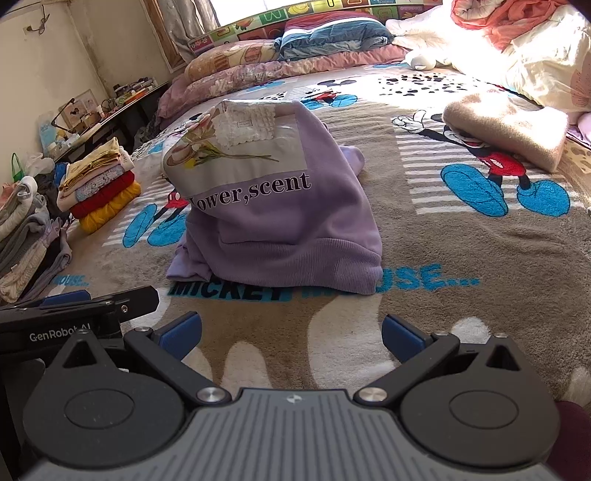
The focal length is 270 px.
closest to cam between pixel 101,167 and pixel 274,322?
pixel 274,322
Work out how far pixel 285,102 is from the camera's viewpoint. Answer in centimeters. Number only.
29.1
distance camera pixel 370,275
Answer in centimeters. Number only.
25.9
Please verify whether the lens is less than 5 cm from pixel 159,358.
nope
